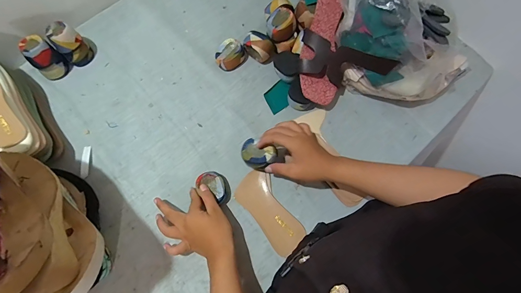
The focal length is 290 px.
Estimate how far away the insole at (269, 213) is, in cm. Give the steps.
Edges: (244, 177), (297, 245)
Actual span ≈ 15.7 cm
Apparent span = √((297 - 244)² + (245 - 177)²) = 86 px
Depth = focal length × actual span / apparent span = 290 × 15.7 / 86 = 52.9 cm
